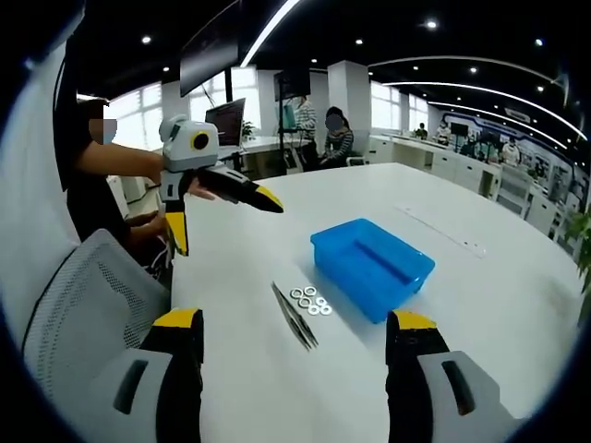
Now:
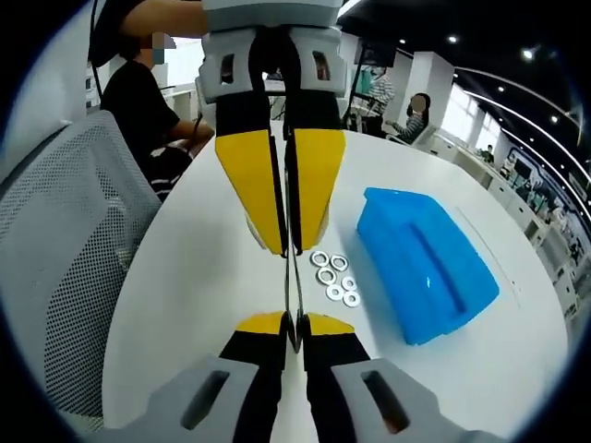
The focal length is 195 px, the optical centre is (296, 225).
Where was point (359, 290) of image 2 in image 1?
[329, 302]
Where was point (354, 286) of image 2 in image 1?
[324, 302]
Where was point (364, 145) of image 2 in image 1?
[303, 186]
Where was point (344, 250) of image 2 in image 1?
[311, 281]
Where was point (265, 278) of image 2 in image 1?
[267, 317]
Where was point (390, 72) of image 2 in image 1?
[310, 97]
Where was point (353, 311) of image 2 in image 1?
[329, 317]
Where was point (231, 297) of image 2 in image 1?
[252, 336]
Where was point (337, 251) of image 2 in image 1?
[306, 284]
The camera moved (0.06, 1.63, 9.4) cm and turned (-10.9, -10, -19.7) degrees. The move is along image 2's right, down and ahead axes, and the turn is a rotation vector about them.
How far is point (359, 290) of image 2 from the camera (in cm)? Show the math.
In image 1: (329, 302)
Lens distortion: too large to triangulate
Depth by eye ≈ 16.7 cm
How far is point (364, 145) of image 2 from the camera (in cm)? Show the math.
In image 1: (303, 186)
Lens distortion: too large to triangulate
Depth by eye ≈ 53.9 cm
